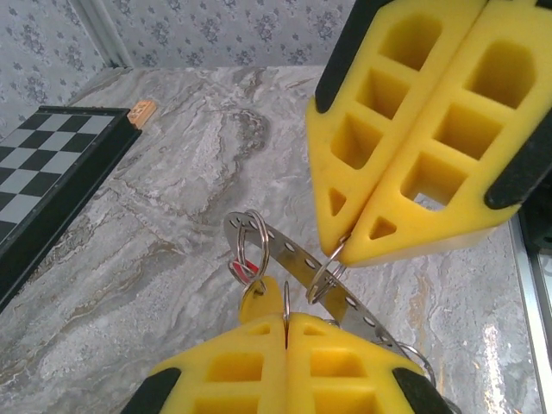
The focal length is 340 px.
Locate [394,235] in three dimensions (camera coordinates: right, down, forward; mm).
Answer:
(25, 6, 74)

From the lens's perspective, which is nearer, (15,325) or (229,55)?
(15,325)

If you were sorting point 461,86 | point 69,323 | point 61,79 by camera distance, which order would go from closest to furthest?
point 461,86, point 69,323, point 61,79

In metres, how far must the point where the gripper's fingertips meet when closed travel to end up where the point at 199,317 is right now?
0.25

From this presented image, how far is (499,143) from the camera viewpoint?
0.06 m

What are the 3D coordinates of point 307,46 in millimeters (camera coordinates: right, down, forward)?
(52, -309, 645)

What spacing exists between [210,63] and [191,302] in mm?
571

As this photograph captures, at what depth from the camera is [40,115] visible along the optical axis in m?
0.54

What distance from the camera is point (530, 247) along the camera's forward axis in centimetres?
31.4

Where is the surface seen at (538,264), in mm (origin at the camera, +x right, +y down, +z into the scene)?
(235, 52, 304)

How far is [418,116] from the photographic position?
71 millimetres

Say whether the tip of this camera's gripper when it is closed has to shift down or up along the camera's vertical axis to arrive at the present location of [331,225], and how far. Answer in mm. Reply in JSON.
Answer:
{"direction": "up", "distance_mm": 31}

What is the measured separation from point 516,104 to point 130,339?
34.3 cm

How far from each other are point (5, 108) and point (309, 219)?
56.4cm

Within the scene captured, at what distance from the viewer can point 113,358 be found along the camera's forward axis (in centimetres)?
30.6

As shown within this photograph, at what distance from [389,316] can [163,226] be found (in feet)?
0.87

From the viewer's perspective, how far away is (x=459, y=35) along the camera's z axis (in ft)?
0.22

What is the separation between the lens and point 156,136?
0.52 meters

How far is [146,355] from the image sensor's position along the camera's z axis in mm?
304

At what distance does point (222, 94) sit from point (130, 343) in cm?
40.8

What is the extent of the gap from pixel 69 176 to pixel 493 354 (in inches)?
19.15

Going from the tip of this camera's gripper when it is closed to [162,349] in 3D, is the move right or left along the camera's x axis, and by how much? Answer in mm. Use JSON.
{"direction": "left", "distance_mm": 108}

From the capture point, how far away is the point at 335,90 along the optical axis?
0.08 metres

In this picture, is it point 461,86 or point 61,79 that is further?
point 61,79

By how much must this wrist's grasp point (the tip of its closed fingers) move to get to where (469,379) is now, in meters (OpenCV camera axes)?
(0.143, 0.096, 0.162)

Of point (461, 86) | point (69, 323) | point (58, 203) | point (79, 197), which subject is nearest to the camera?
point (461, 86)

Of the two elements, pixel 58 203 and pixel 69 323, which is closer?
pixel 69 323
